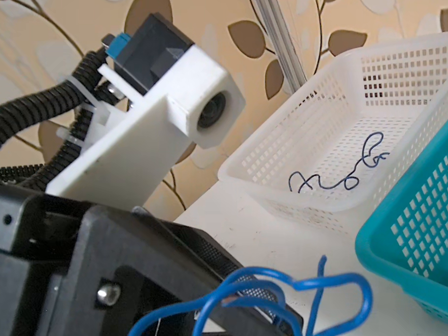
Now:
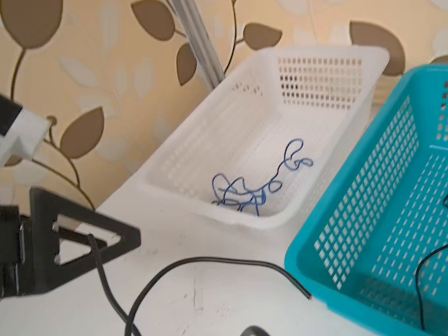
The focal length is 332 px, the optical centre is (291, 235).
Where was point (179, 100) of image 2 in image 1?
[265, 111]
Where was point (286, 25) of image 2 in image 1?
[371, 27]
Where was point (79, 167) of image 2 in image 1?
[176, 172]
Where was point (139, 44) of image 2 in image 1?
[233, 62]
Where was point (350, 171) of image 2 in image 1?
[436, 150]
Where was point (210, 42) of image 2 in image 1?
[297, 56]
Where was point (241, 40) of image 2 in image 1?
[326, 50]
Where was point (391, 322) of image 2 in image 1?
out of view
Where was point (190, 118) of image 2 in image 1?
[271, 119]
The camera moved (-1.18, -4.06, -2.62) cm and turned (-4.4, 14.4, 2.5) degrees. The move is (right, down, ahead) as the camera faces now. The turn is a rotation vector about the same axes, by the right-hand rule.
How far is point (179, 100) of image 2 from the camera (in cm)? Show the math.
In image 1: (265, 111)
Lens distortion: small, but non-square pixels can throw off triangulation
Estimated depth: about 78.1 cm
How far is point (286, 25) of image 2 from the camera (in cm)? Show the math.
In image 1: (371, 27)
Lens distortion: small, but non-square pixels can throw off triangulation
Estimated depth: about 62.4 cm
